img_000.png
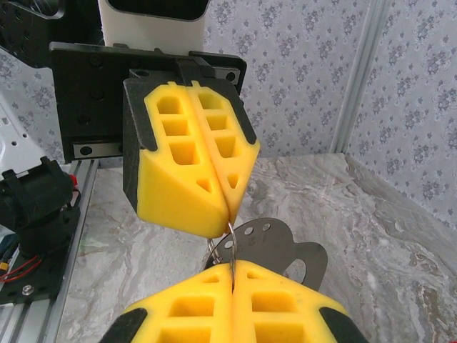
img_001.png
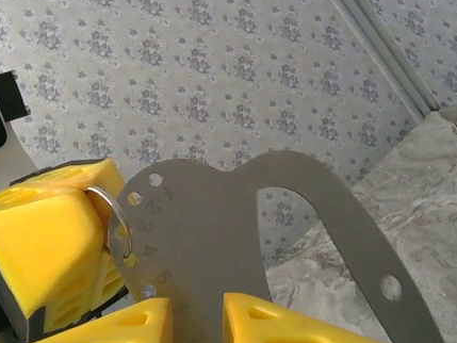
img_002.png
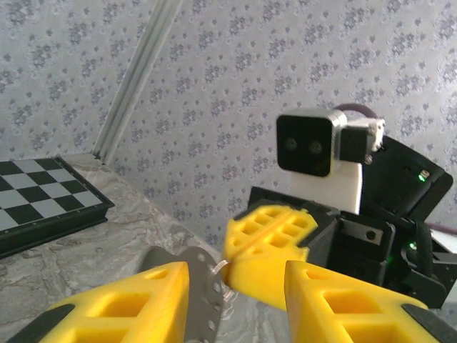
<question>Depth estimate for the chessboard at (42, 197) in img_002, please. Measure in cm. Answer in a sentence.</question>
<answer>The chessboard at (42, 197) in img_002 sits about 48.6 cm away.</answer>
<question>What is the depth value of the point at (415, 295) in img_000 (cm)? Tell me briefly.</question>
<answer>Maybe 42.1 cm.</answer>
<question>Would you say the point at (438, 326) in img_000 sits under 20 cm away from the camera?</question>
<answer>no</answer>
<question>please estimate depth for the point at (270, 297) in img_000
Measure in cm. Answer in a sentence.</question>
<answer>It's roughly 7.2 cm from the lens.</answer>
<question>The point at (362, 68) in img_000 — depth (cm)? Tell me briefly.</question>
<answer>Around 78.9 cm.</answer>
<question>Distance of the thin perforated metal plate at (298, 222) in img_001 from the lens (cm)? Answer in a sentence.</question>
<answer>That's 82.3 cm.</answer>
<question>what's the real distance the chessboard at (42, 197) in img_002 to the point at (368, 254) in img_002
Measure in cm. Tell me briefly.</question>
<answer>roughly 52.0 cm</answer>
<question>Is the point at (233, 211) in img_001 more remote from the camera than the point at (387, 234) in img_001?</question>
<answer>no</answer>
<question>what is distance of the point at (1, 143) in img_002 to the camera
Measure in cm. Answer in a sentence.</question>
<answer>The point at (1, 143) in img_002 sits about 56.8 cm away.</answer>
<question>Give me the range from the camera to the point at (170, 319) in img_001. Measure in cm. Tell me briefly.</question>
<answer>Roughly 8.7 cm from the viewpoint.</answer>
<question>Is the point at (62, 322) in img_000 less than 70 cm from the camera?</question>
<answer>yes</answer>
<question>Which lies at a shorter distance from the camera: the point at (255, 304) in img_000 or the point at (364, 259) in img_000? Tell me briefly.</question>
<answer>The point at (255, 304) in img_000, I think.</answer>
